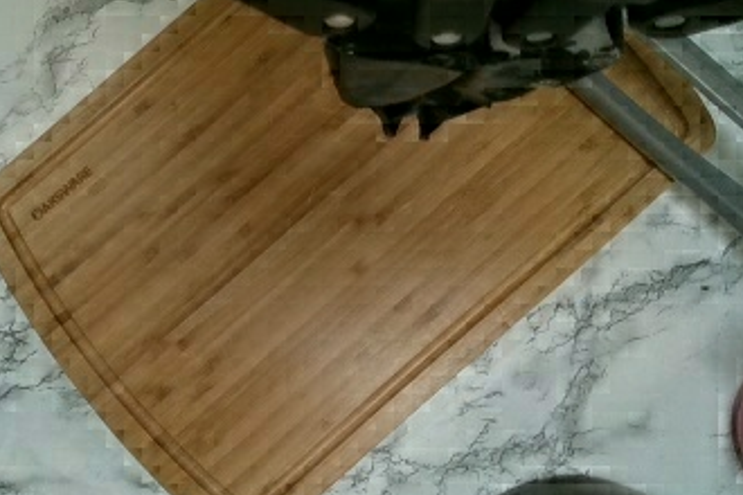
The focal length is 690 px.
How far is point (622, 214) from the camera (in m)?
0.426
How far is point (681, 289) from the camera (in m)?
0.435
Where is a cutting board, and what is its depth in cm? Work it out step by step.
Location: (307, 284)
Edge pixels: (154, 39), (452, 377)
Size in the image = sqrt((452 - 154)^2 + (377 - 39)^2) = 451 px
Real size ≈ 29.7 cm
Distance from the camera = focal length * real size / size in the image = 690 * 29.7 / 451 = 45.4 cm
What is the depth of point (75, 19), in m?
0.498
